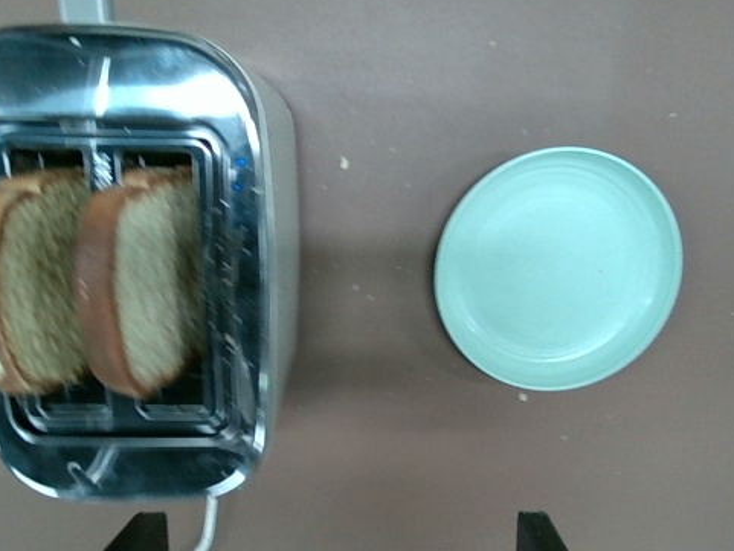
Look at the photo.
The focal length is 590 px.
[request] depth of point (200, 275)
Use inches.
[reply] The image puts point (200, 275) at a depth of 12.7 inches.
[request] Determine whether point (69, 406) is located at a distance greater than 20 inches from the camera.
[reply] Nope.
[request] I'd like the distance from the camera to point (405, 106). Use inches.
[reply] The camera is separated from point (405, 106) by 18.1 inches.
[request] Point (469, 495) to point (69, 406), how far? Use inches.
[reply] The real-world distance between point (469, 495) and point (69, 406) is approximately 14.3 inches.
[request] What is the distance between the camera and point (539, 60)? Use inches.
[reply] The distance from the camera to point (539, 60) is 18.0 inches.
[request] Where along the depth axis is point (469, 495), counting from the camera? Use inches.
[reply] The estimated depth of point (469, 495) from the camera is 21.1 inches.
[request] Quick one: depth of point (20, 8)? Use inches.
[reply] From the lens, point (20, 8) is about 17.2 inches away.
